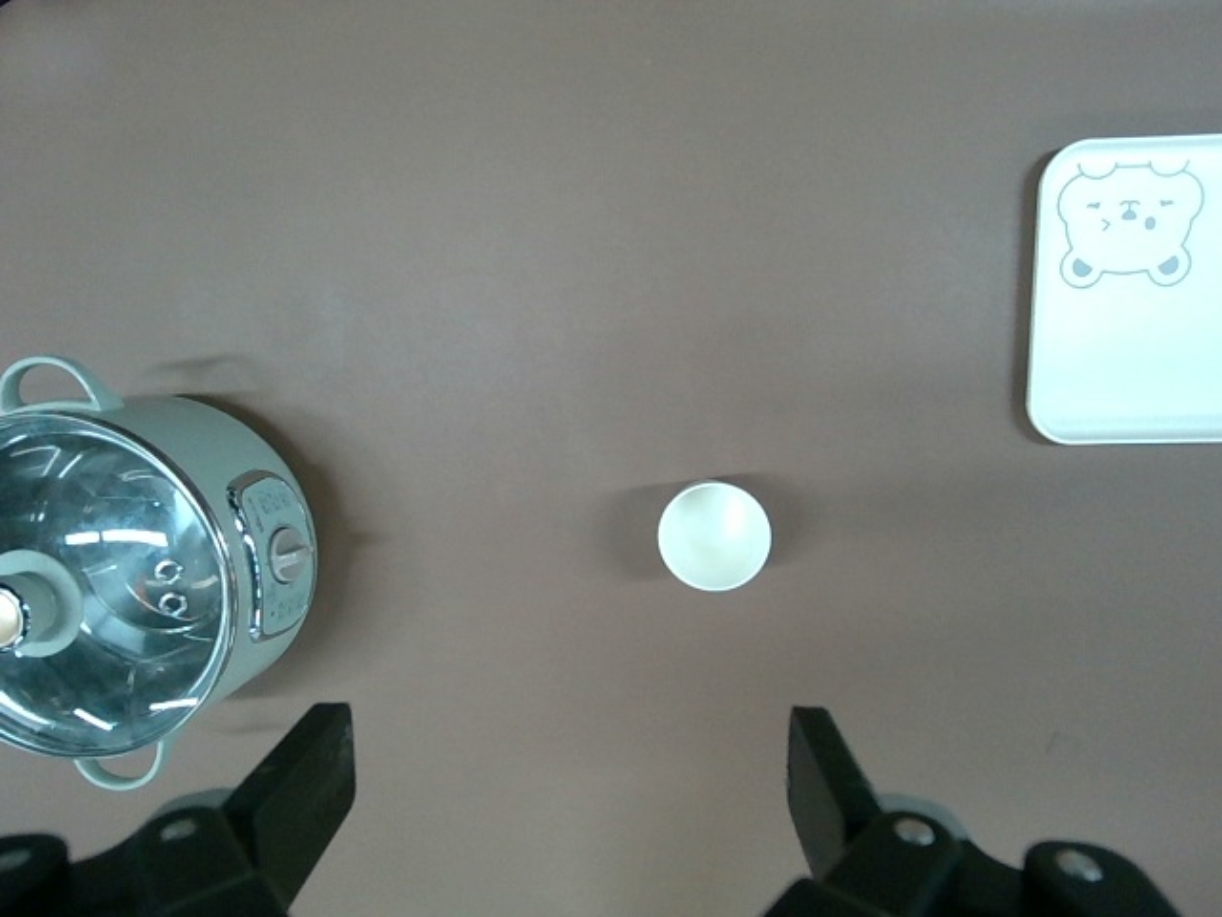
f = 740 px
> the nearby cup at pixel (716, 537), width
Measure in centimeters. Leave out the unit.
8.5
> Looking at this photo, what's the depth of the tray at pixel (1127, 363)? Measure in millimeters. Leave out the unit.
555
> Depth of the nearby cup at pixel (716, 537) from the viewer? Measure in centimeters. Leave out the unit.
57.8
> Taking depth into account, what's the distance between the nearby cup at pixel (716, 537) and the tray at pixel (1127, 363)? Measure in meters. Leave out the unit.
0.337
